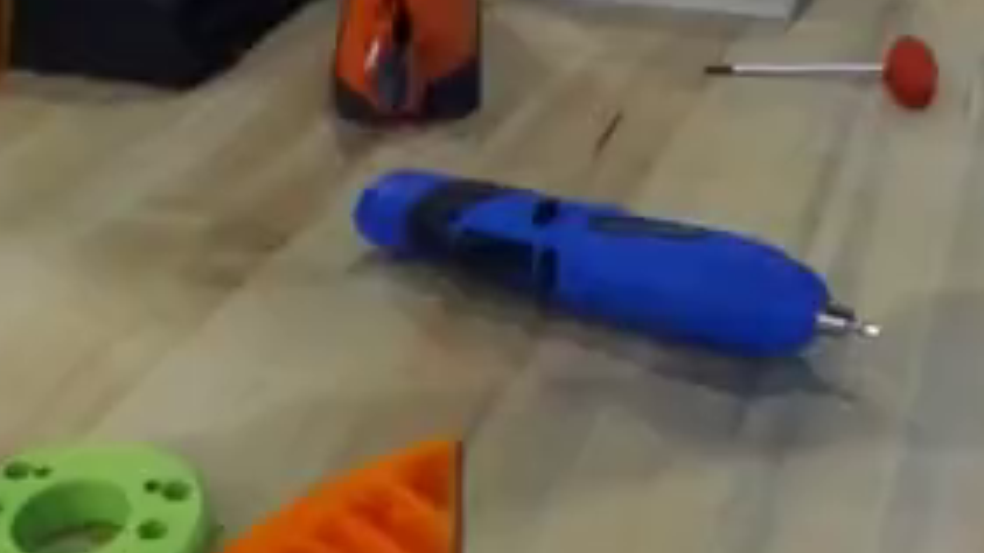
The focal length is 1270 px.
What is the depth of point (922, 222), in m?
0.587
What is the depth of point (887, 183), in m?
0.619
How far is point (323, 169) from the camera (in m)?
0.646
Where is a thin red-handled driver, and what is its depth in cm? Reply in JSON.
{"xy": [912, 64], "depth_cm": 68.8}
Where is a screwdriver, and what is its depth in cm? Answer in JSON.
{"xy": [695, 285], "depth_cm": 48.4}
